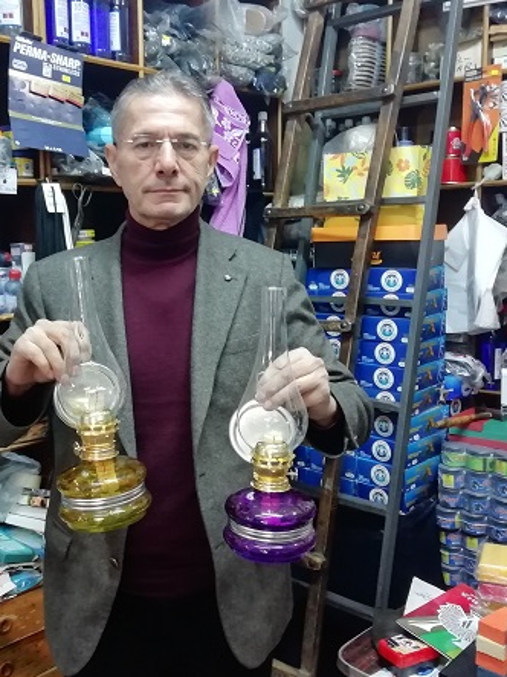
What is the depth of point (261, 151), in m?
2.477
